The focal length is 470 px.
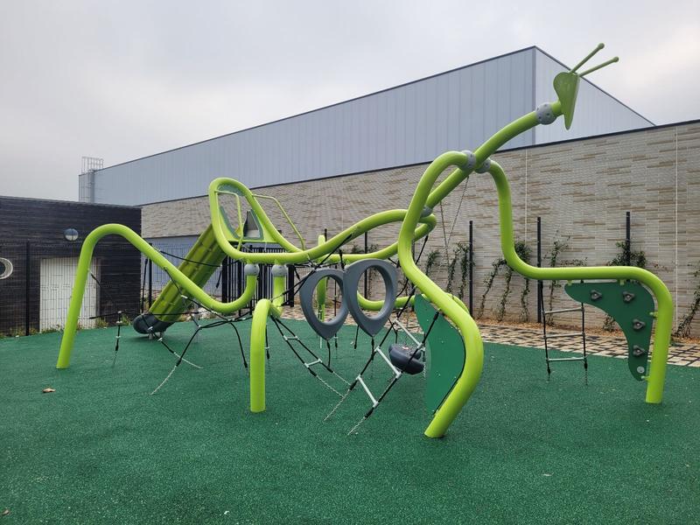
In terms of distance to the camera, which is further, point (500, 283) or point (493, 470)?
point (500, 283)

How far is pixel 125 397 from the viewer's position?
5.09 metres

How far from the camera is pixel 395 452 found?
3.57 meters

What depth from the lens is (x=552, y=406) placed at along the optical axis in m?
4.76

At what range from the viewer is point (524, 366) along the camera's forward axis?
6629mm

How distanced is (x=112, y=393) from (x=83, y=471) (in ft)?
7.05

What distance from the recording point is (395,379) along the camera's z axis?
390cm

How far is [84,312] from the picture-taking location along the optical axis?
14.3m

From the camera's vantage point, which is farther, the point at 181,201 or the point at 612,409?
the point at 181,201

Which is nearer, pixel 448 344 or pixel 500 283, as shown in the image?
pixel 448 344

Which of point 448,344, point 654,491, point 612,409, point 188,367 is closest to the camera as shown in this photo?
point 654,491

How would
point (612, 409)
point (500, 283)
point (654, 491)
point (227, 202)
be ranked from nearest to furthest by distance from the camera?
1. point (654, 491)
2. point (612, 409)
3. point (500, 283)
4. point (227, 202)

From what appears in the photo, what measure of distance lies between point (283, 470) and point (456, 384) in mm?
1404

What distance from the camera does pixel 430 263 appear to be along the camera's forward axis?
1302 centimetres

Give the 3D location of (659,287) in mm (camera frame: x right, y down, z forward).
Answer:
(3200, 258, 4895)

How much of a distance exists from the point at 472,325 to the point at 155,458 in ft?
8.35

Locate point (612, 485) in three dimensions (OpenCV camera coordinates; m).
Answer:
(1.70, 1.44, 3.05)

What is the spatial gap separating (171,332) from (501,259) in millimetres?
7895

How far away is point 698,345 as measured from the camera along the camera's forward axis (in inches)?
332

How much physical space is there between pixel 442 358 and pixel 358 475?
110cm

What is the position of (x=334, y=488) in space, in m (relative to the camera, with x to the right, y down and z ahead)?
(-0.10, 1.42, 2.97)

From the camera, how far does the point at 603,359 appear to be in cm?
715

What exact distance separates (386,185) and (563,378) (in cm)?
913
